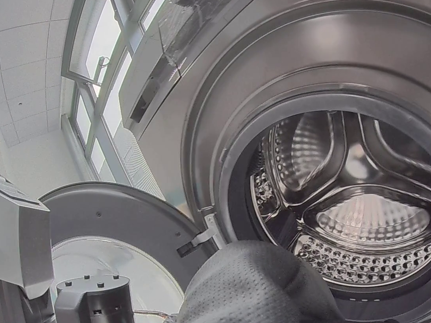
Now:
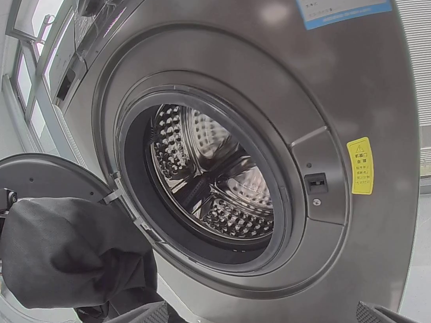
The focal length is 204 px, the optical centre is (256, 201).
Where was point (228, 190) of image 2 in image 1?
[318, 227]
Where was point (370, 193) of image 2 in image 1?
out of view
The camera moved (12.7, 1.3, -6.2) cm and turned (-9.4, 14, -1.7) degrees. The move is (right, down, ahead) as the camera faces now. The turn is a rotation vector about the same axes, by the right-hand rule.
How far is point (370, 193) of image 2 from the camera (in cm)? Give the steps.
In image 1: out of view, so can't triangulate
Depth by eye ~ 18.0 cm
